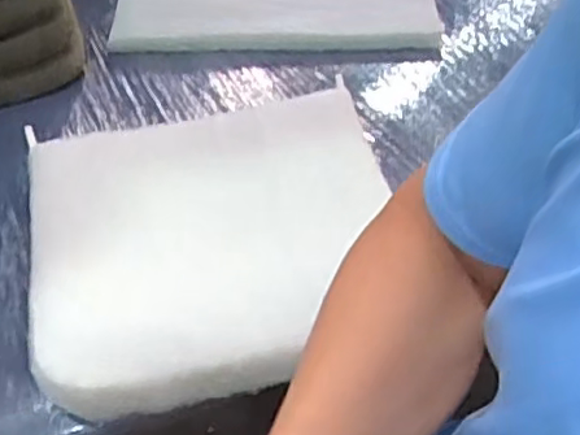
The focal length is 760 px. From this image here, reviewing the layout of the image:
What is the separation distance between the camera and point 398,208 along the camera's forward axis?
1.463 ft

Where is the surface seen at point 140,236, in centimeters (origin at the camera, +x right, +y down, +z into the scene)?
(-18.4, 2.4, 93.2)

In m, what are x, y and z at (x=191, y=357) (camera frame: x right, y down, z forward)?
(-0.109, 0.155, 0.840)

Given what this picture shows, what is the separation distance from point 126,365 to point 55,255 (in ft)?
0.599

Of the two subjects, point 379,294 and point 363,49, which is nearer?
point 379,294

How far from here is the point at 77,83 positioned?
3.960 feet

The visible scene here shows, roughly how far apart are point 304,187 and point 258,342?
24.1 centimetres

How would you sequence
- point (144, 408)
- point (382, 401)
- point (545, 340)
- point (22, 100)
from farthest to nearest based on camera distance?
point (22, 100) > point (144, 408) > point (382, 401) > point (545, 340)

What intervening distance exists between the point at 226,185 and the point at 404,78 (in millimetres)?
403

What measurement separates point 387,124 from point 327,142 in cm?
11.0

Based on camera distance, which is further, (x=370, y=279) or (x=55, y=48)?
(x=55, y=48)

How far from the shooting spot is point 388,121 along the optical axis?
111.7 centimetres

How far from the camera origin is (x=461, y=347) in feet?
1.388

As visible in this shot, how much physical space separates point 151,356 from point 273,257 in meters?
0.202

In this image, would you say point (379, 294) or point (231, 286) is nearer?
point (379, 294)

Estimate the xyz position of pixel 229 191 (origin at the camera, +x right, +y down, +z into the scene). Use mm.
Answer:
(-80, -34, 988)

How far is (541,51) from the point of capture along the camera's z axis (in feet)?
1.156

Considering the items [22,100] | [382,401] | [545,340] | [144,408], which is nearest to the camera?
[545,340]

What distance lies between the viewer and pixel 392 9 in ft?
4.178

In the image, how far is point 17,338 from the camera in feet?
3.079

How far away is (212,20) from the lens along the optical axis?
1305 mm

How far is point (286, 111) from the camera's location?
107.1 centimetres

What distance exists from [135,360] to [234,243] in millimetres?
199
